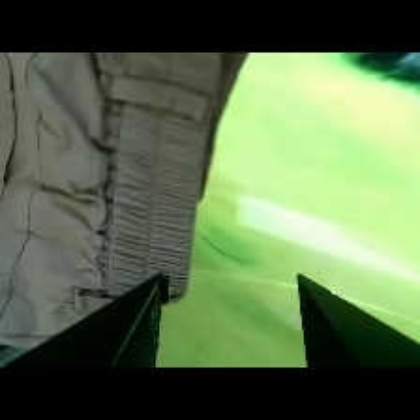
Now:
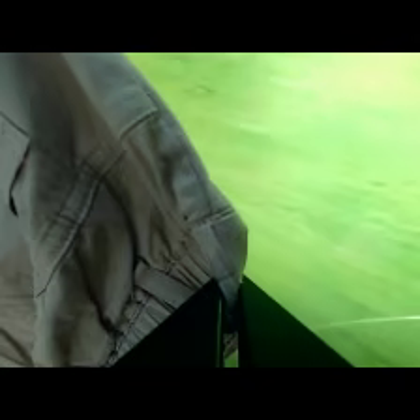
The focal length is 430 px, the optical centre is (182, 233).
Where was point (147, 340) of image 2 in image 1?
on the gripper
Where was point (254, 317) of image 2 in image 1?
on the gripper
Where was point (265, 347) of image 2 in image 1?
on the gripper
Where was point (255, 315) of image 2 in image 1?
on the gripper
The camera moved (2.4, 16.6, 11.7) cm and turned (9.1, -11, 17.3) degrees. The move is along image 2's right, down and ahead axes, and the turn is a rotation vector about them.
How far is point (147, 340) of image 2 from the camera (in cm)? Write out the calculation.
Same point in image 1: it moves with the camera, so can't triangulate
Depth by eye ≈ 11.2 cm
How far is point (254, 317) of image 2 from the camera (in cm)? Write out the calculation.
Same point in image 1: it moves with the camera, so can't triangulate
Depth by eye ≈ 12.6 cm
